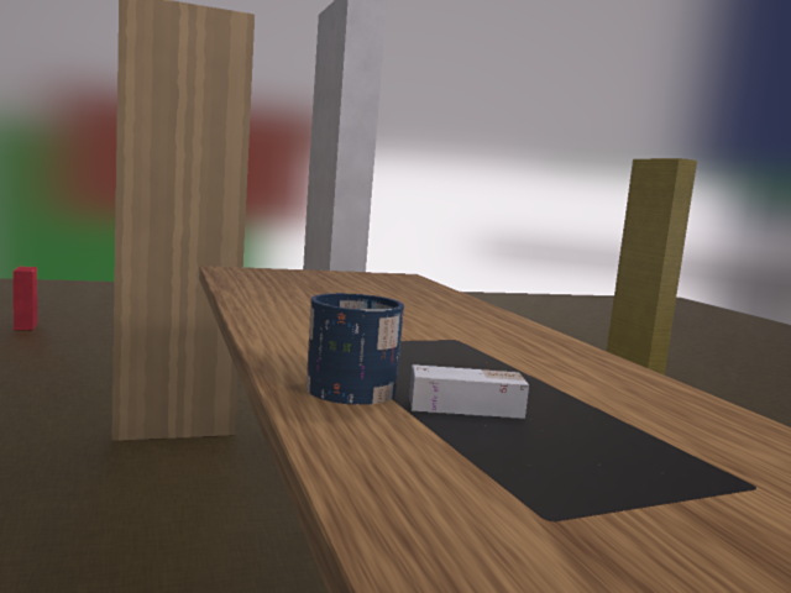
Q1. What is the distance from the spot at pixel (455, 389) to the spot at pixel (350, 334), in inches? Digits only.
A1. 4.5

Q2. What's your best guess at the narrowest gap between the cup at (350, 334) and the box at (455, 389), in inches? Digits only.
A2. 0.6

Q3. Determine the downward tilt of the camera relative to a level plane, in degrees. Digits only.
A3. 9

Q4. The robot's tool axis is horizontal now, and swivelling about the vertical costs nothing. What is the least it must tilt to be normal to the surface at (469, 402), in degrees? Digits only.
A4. 0

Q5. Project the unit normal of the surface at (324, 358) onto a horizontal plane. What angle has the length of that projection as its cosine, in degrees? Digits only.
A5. 1

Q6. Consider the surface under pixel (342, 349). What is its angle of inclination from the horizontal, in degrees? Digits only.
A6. 90

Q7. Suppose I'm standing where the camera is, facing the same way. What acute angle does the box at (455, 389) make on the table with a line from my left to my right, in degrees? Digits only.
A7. 2

